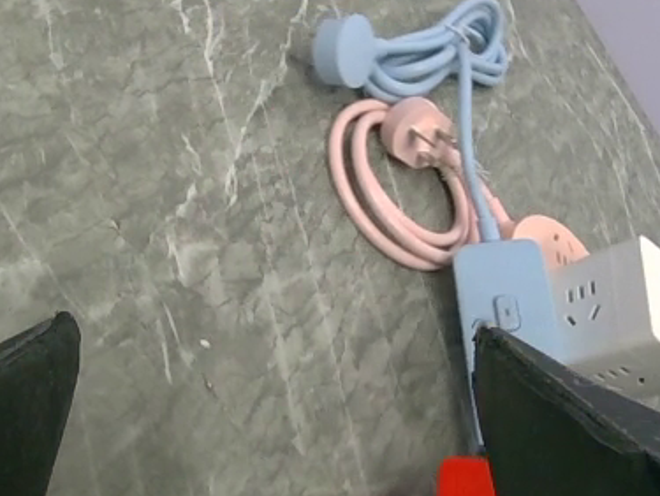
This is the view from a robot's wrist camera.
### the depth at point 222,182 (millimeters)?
303 millimeters.

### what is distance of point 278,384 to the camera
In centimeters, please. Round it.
28 centimeters.

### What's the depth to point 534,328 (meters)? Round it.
0.32 meters.

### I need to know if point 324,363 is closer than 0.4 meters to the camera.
Yes.

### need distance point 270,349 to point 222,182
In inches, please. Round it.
3 inches.

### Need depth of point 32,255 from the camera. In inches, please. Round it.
9 inches.

